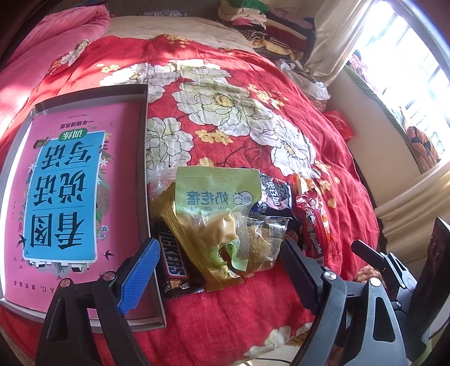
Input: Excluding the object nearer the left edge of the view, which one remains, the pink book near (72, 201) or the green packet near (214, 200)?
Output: the green packet
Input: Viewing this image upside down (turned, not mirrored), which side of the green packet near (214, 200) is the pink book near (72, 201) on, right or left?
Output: right
